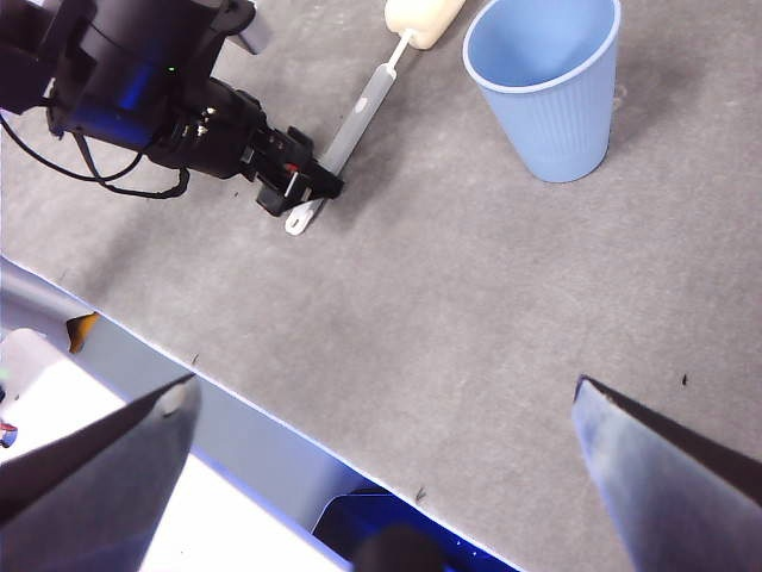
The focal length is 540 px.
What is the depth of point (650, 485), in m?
0.101
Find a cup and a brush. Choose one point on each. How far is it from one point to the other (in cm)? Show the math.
Cup: pixel (547, 84), depth ≈ 27.3 cm
Brush: pixel (363, 107), depth ≈ 46.0 cm
Gap across the image ≈ 11.4 cm
Depth gap = 46.0 - 27.3 = 18.7 cm
Distance = √(gap across the image² + depth gap²) = √(11.4² + 18.7²) = 21.9 cm
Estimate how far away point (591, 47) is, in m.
0.318
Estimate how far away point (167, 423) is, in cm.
10.9
